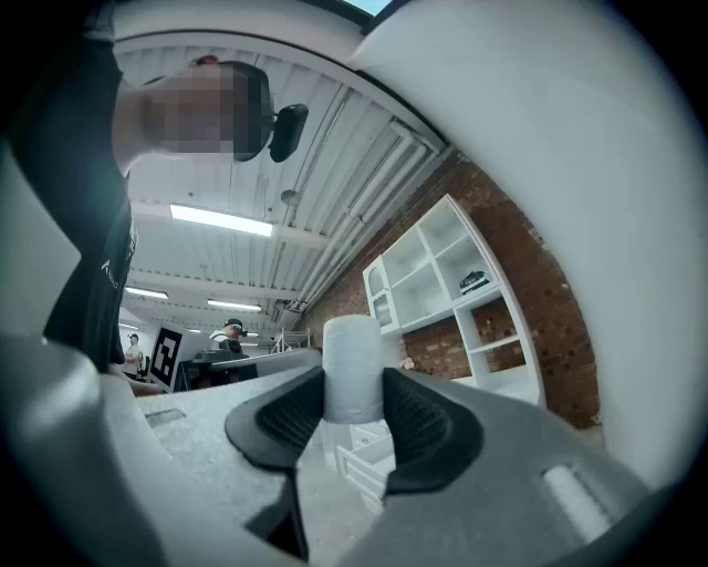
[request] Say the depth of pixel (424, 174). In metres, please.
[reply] I'd say 1.493 metres.
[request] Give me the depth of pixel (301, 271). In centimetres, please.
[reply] It's roughly 328.4 centimetres from the lens.
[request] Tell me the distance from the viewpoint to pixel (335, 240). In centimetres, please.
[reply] Somewhere near 210.9 centimetres.
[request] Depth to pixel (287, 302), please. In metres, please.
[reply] The camera is 4.138 metres from pixel (287, 302).
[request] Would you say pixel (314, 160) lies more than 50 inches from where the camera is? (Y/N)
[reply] Y.
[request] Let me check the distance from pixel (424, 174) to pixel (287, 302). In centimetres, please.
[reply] Around 399.0 centimetres.
